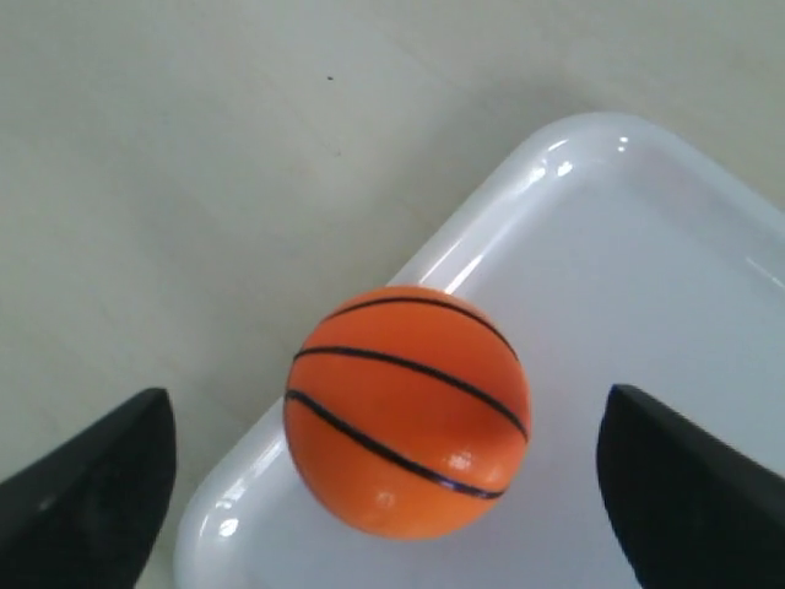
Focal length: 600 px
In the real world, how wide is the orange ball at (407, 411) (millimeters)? Approx. 54 mm.
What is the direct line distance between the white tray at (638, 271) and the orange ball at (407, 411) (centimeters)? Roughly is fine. Approx. 10 cm.
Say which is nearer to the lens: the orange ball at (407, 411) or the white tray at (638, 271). The orange ball.
